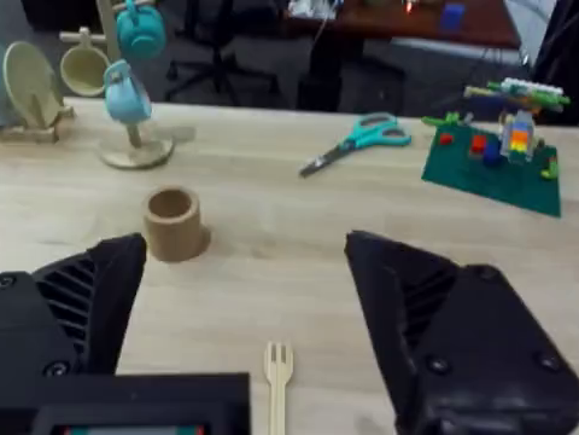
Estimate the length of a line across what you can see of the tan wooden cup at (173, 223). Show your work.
True size: about 7.8 cm
Edges: (163, 188), (185, 260)
Size in the image = sqrt((185 - 163)^2 + (260 - 188)^2) = 75 px
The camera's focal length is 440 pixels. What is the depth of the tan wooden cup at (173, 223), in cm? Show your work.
Depth = focal length * true size / size in the image = 440 * 7.8 / 75 = 45.8 cm
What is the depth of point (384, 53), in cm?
289.2
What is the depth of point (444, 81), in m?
2.613
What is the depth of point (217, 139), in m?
0.635
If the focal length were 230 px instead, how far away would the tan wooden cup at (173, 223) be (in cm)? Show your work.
Depth = focal length * true size / size in the image = 230 * 7.8 / 75 = 23.9 cm
